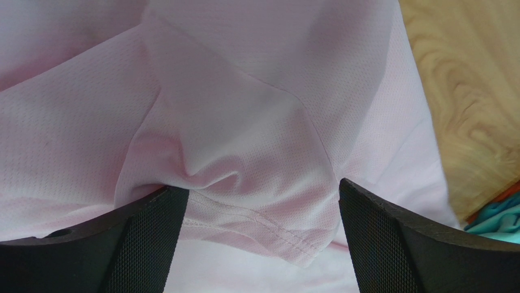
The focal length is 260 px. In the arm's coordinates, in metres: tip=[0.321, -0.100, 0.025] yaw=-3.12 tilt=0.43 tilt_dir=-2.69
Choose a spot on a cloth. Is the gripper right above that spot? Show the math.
Cloth: pixel (241, 101)
Where the gripper would land: (260, 179)
Gap right in the picture ≈ -0.005 m
Gap up in the picture ≈ 0.046 m
Picture right, in the arm's axes = (cos(yaw), sin(yaw)) = (cos(-3.12), sin(-3.12)) = (-1.000, -0.022)
Picture up, in the arm's axes = (-sin(yaw), cos(yaw)) = (0.022, -1.000)
Move = gap right · picture right + gap up · picture up = -0.005 · (-1.000, -0.022) + 0.046 · (0.022, -1.000) = (0.006, -0.046) m
Goal = tip + move = (0.321, -0.100) + (0.006, -0.046) = (0.327, -0.146) m
Length of the move = √(0.006² + (-0.046)²) = 0.046 m
Lined up (within 0.02 m)? 0.046 ≥ 0.02, so no
